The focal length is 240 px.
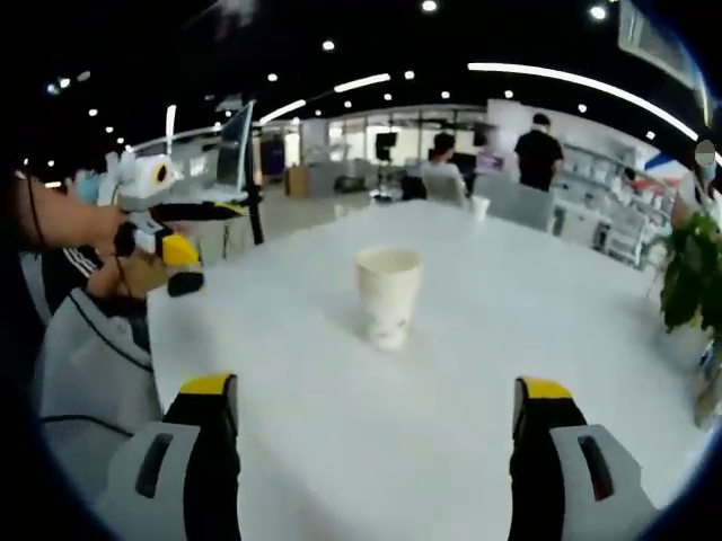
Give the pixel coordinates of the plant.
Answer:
(690,271)

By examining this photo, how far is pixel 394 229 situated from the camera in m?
0.737

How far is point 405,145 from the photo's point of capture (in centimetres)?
490.8

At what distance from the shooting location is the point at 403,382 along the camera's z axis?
25.2cm

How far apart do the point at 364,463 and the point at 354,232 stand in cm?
61.8

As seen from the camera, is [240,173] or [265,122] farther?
[265,122]

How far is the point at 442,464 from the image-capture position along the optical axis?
159 mm

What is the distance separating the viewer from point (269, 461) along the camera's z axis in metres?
0.155

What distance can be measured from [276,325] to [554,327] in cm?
45.7

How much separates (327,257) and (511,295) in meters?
0.407

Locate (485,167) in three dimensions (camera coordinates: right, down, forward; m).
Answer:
(1.429, -1.353, 2.573)

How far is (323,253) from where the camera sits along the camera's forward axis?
567 mm

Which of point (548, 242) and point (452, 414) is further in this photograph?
point (548, 242)

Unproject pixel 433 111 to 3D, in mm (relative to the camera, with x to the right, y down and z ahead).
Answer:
(1407, -3765, 4455)

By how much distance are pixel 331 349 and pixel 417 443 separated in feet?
0.529

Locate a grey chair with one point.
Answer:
[85, 362]

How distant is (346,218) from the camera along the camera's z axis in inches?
33.54

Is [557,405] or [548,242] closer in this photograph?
[557,405]

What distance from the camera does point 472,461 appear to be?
0.158 m
